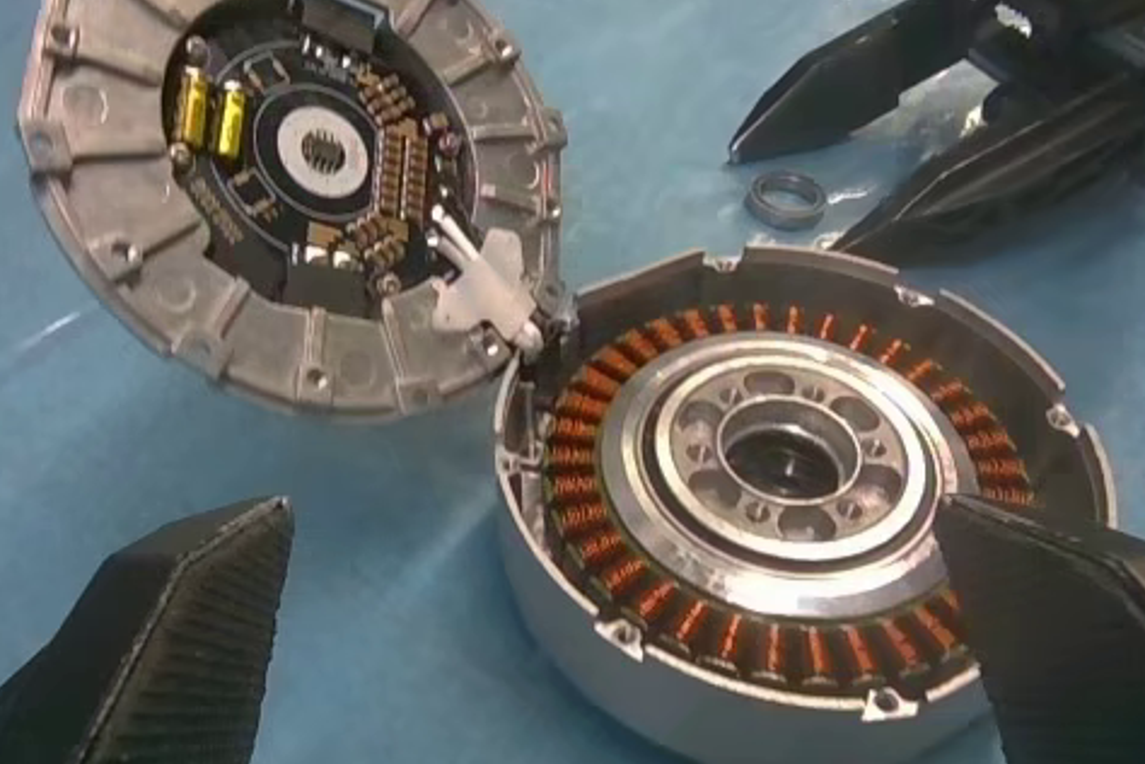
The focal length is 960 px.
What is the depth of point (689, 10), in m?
0.32
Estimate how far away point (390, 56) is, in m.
0.17
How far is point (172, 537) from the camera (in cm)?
8.3
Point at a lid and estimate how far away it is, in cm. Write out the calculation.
Position in the image: (293, 146)
Edge pixels: (26, 85), (558, 197)
Size in pixels = √((558 − 26)² + (197 − 85)²) = 544 px
True size ≈ 8.9 cm
Distance from the camera = focal length × true size / size in pixels = 960 × 8.9 / 544 = 15.7 cm
